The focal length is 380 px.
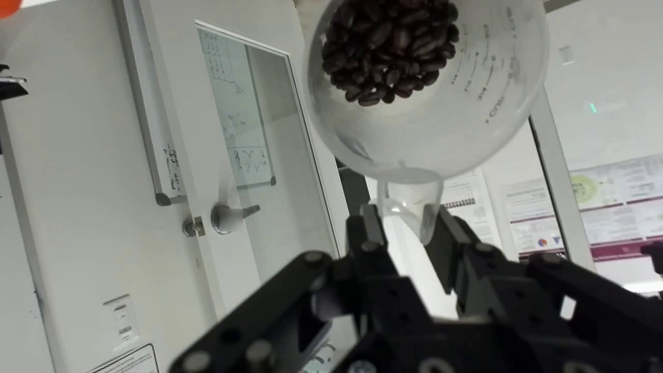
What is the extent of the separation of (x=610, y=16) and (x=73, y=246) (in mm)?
3180

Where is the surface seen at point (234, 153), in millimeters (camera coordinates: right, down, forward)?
(-512, -175, 2015)

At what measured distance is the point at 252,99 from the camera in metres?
2.154

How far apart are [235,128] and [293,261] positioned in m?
1.998

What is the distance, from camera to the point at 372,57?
181 mm

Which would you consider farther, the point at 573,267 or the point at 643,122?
the point at 643,122

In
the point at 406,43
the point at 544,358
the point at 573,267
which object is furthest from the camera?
the point at 406,43

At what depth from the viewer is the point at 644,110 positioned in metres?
2.443

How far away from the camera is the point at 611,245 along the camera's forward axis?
260.7 cm

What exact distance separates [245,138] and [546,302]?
2102 mm

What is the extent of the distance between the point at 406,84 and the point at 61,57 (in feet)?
4.422

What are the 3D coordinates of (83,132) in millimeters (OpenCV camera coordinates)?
(-797, -175, 1223)

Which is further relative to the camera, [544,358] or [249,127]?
[249,127]

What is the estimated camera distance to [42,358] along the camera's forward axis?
1.095 m

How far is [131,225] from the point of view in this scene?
1.394 meters

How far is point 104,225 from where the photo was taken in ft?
4.255

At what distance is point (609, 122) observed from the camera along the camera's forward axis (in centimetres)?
254.6

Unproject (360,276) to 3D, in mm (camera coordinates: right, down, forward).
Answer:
(9, 27, 112)

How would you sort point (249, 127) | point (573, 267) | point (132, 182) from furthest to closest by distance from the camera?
point (249, 127)
point (132, 182)
point (573, 267)

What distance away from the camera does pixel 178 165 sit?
1538 mm

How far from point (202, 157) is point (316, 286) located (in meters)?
1.609

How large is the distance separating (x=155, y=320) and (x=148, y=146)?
2.211ft

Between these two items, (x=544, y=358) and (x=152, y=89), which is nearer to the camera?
(x=544, y=358)
